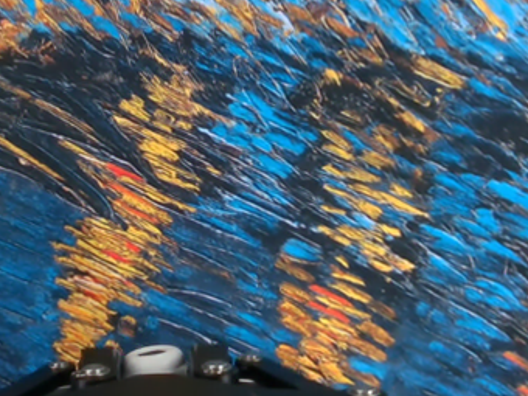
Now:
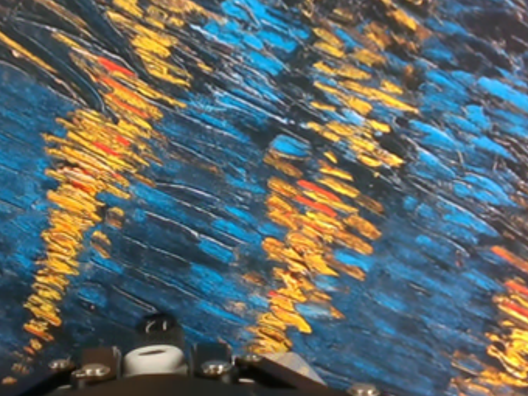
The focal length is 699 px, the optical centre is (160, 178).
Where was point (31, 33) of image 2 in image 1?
[38, 140]
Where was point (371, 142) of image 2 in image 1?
[383, 246]
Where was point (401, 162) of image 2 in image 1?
[412, 267]
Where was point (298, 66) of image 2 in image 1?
[308, 168]
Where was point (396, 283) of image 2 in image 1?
[410, 390]
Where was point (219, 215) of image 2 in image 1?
[232, 321]
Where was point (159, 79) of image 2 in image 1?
[168, 184]
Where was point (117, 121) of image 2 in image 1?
[126, 228]
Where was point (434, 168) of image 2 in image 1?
[445, 273]
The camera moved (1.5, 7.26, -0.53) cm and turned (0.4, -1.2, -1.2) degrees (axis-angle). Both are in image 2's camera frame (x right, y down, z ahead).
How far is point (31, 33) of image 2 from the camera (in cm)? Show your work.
Same point in image 1: (38, 140)
Lens distortion: small
With the camera's turn undone = (38, 140) rotated by (-0.4, 1.2, 1.2) degrees = (54, 143)
Parallax in y = 143 - 33 = 110 px
Pixels from centre = 143 - 178 = -35 px
Depth = (focal length * move down - pixels from centre * move ahead) / parallax = (699 * 7.26 - (-35) * (-0.53)) / 110 = (5074.74 - 18.55) / 110 = 5056.19 / 110 = 46.0 cm
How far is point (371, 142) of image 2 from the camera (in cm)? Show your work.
Same point in image 1: (383, 246)
Lens distortion: small
With the camera's turn undone = (383, 246) rotated by (-0.4, 1.2, 1.2) degrees = (398, 256)
Parallax in y = 256 - 142 = 114 px
Pixels from centre = 256 - 178 = 78 px
Depth = (focal length * move down - pixels from centre * move ahead) / parallax = (699 * 7.26 - 78 * (-0.53)) / 114 = (5074.74 - (-41.34)) / 114 = 5116.08 / 114 = 44.9 cm
